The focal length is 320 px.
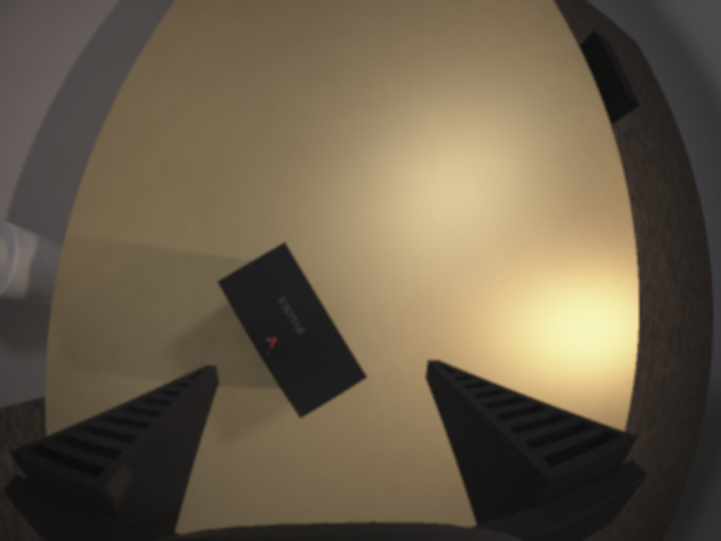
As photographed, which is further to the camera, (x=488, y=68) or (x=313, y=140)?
(x=488, y=68)

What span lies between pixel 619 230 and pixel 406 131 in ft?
1.277

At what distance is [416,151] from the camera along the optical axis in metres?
0.328

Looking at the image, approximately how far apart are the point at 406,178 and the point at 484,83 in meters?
0.221

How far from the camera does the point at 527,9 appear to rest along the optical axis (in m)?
0.474

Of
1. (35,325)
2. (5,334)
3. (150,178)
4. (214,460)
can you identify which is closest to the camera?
(214,460)

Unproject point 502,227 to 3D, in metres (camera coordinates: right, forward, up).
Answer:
(0.162, 0.337, 0.048)

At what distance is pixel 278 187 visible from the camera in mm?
288

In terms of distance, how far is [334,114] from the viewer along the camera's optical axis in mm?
314

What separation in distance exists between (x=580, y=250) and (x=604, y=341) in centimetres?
13.6

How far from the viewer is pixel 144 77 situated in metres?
0.274

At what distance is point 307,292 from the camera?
18.9 cm

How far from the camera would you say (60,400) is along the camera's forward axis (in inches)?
7.96

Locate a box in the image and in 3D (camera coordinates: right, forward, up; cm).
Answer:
(292,329), at (-4.0, 18.4, -3.5)

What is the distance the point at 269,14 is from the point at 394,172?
29.2cm

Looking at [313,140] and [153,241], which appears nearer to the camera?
[153,241]

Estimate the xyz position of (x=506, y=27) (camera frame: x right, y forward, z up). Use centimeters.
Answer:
(28.8, 42.9, 44.1)

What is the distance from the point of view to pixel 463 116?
35.3 centimetres
